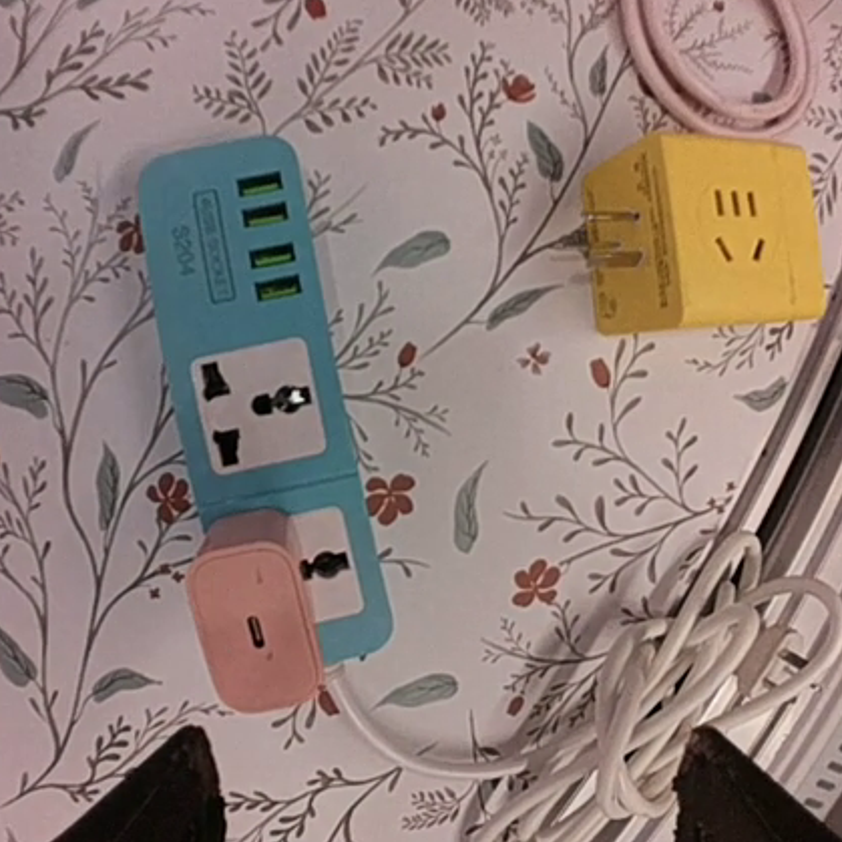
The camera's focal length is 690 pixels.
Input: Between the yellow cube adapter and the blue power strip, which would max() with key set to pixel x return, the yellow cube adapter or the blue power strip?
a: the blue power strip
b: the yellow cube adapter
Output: b
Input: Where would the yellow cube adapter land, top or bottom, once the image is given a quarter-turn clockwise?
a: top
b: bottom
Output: b
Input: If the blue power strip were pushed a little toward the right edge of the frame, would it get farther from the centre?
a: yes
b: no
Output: b
